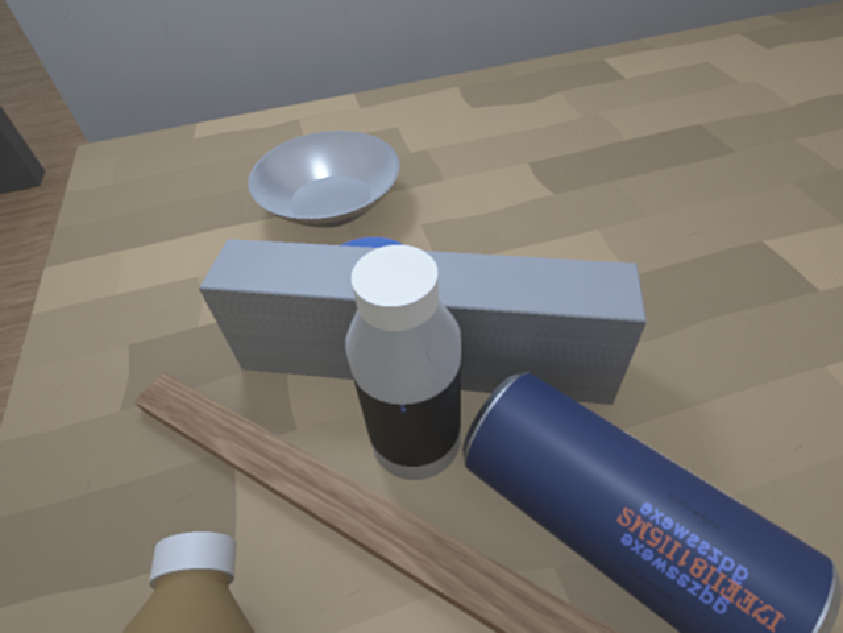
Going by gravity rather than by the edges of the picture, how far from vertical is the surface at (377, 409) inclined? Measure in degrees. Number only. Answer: 0
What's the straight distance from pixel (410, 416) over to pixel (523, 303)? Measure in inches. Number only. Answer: 2.8
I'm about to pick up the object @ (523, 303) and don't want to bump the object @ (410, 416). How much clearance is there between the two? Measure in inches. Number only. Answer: 0.3
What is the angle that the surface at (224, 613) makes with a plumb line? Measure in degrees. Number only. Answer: 28
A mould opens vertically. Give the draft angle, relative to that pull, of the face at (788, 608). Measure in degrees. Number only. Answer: 70
